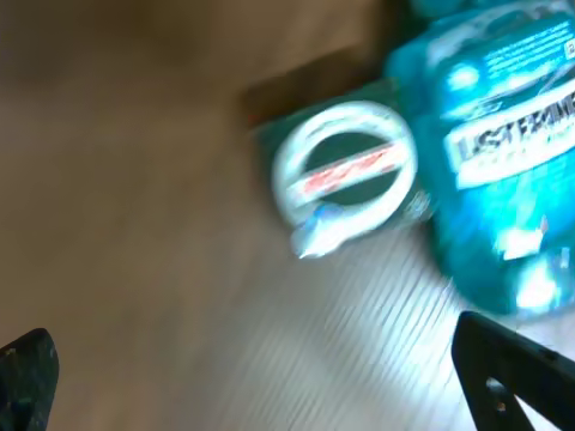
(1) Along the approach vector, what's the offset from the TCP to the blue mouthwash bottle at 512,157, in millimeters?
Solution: The blue mouthwash bottle at 512,157 is 90 millimeters ahead.
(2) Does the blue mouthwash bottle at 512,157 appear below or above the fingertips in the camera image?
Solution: The blue mouthwash bottle at 512,157 appears above the fingertips in the camera image.
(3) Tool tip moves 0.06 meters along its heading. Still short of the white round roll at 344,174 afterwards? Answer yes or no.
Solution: yes
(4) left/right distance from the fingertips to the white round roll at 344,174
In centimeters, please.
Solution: Maybe 4.7 centimeters right.
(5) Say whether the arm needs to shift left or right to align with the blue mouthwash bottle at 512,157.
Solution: Right!
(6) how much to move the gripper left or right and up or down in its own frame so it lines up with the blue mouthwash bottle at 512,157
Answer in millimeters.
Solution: It's 115 millimeters right and 24 millimeters up in the gripper's frame.
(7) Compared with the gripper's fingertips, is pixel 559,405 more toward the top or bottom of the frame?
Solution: Pixel 559,405 is closer to the bottom edge than the gripper's fingertips.
